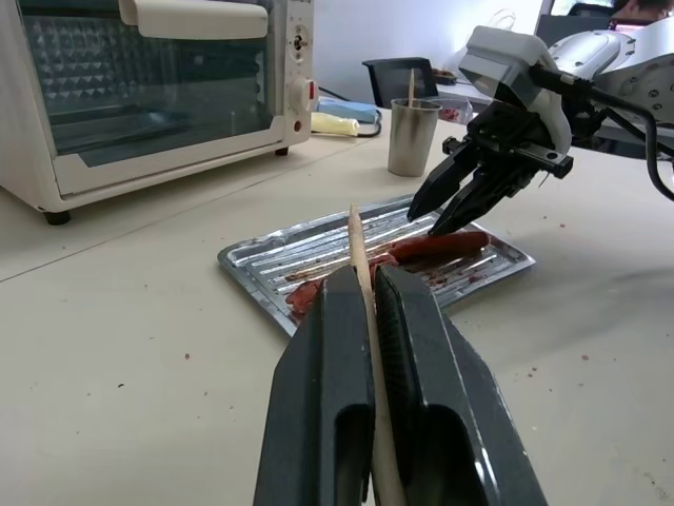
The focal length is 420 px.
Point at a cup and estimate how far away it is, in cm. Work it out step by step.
Location: (413, 123)
Edges: (411, 177), (416, 99)
Size in pixels = sqrt((416 - 411)^2 + (177 - 99)^2) = 78 px
Real size: about 10.1 cm
Depth = focal length * real size / size in pixels = 420 * 10.1 / 78 = 54.4 cm
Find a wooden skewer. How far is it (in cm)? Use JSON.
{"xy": [387, 474], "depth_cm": 6.4}
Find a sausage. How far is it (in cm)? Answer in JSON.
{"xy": [453, 247], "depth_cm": 33.3}
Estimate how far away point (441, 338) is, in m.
0.07
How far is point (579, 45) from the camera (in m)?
0.30
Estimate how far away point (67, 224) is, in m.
0.36
